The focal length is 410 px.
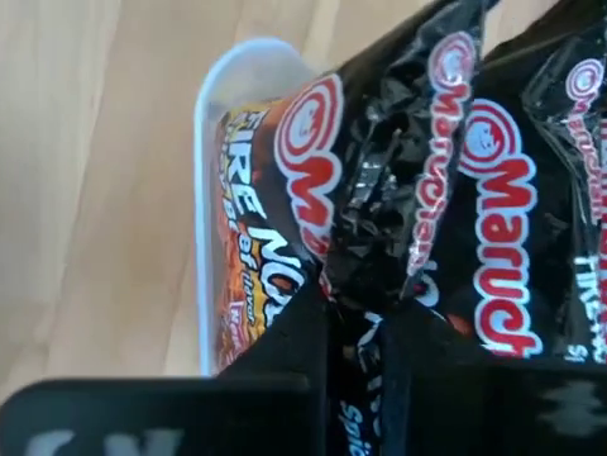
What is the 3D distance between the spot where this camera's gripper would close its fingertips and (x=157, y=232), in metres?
0.09

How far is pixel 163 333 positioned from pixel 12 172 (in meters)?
0.08

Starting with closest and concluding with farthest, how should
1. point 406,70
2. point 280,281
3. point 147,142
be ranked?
point 406,70 < point 280,281 < point 147,142

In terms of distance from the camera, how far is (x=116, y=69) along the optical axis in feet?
0.52

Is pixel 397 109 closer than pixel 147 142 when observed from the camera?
Yes

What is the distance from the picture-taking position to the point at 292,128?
9.6 centimetres

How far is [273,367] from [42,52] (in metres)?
0.15

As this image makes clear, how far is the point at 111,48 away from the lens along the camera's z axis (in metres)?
0.16

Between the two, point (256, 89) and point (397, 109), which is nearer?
point (397, 109)

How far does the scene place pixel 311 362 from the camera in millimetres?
64

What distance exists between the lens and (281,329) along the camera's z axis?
0.243 feet

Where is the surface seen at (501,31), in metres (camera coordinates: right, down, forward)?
(0.101, -0.101, 0.213)

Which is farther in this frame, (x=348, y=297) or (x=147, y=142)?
(x=147, y=142)

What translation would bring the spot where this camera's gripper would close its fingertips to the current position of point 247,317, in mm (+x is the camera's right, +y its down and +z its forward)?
(-23, 6, 2)

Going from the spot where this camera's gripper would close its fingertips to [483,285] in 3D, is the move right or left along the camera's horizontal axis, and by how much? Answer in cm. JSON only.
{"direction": "right", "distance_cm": 3.5}

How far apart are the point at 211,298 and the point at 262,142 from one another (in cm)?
9.0

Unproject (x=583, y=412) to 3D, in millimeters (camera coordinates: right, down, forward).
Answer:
(23, 15, 35)

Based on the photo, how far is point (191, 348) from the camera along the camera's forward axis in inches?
6.79

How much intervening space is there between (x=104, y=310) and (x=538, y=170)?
0.507 feet

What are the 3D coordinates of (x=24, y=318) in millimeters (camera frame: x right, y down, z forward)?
(-105, 34, 151)

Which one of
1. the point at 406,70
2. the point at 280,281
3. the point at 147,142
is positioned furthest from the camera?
the point at 147,142

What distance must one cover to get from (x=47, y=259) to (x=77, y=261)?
0.01 metres

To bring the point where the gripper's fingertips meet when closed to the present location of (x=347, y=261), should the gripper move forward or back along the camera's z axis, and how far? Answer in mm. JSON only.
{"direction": "back", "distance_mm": 26}

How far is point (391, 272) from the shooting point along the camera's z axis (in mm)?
80

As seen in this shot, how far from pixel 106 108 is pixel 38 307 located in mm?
80

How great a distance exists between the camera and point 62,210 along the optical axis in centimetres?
15.4

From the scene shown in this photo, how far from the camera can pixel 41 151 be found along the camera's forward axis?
0.15m
